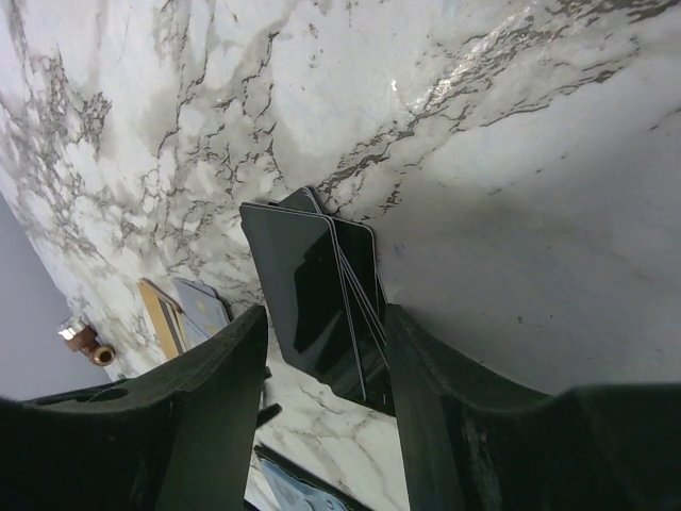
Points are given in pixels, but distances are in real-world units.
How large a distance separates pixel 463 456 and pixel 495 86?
0.256 feet

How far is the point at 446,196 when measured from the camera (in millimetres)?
116

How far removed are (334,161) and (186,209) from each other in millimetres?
121

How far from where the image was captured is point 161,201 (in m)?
0.245

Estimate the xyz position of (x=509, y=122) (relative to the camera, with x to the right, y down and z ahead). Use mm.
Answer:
(38, -31, 96)

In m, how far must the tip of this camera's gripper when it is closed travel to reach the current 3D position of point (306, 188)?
0.045

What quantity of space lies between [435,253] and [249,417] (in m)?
0.071

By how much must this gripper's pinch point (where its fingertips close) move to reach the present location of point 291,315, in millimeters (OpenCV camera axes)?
(-18, 7, 44)

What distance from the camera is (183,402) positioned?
6.9 centimetres

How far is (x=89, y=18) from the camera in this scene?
20.6 centimetres

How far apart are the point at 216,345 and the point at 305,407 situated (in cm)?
14.9

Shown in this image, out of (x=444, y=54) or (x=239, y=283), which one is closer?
(x=444, y=54)

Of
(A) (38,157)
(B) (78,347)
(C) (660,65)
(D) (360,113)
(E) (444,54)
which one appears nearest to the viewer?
(C) (660,65)

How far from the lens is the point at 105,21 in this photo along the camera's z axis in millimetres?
197

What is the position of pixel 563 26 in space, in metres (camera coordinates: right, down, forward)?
(0.043, -0.045, 0.081)

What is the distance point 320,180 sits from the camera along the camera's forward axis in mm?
146

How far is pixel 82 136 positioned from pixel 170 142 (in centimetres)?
12.8

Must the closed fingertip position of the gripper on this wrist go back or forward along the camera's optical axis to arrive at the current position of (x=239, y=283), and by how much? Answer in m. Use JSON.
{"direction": "forward", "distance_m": 0.074}

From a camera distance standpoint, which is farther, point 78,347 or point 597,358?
point 78,347

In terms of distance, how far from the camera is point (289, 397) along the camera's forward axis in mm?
246

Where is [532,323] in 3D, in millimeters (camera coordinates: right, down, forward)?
(52, 18, 115)

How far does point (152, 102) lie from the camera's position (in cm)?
20.2

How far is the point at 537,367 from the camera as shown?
0.120 meters

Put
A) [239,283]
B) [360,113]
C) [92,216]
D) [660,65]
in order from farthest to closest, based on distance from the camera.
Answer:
1. [92,216]
2. [239,283]
3. [360,113]
4. [660,65]

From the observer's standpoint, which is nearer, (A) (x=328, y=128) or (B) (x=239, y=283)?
(A) (x=328, y=128)

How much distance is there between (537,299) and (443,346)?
0.031 metres

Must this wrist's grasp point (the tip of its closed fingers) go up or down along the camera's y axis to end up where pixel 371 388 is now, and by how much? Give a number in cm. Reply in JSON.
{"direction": "down", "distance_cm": 3.6}
